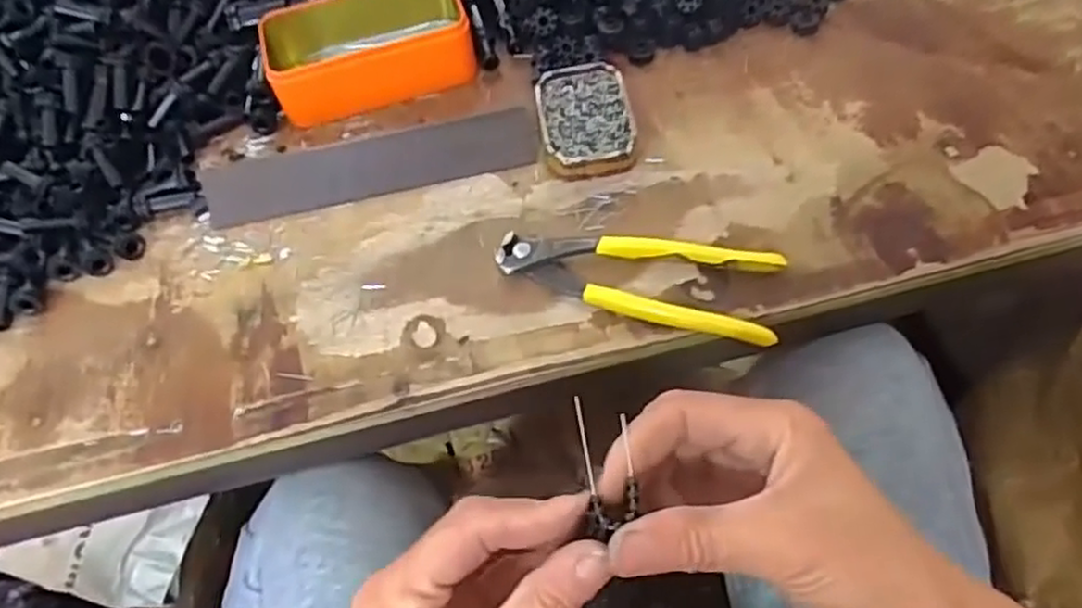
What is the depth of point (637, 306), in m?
0.425
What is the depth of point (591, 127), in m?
0.483
